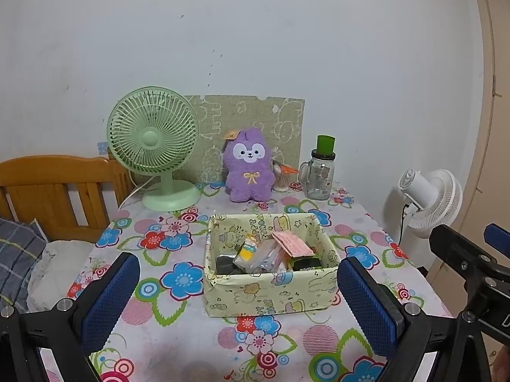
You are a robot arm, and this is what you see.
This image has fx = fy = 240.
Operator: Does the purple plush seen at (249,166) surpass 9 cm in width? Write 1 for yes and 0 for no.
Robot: 1
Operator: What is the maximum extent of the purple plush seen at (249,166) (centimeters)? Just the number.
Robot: 21.3
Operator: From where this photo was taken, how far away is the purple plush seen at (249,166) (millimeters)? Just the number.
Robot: 654
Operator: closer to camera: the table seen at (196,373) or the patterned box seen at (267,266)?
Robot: table
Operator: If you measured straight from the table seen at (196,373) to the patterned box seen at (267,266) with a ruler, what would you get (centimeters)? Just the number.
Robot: 18.4
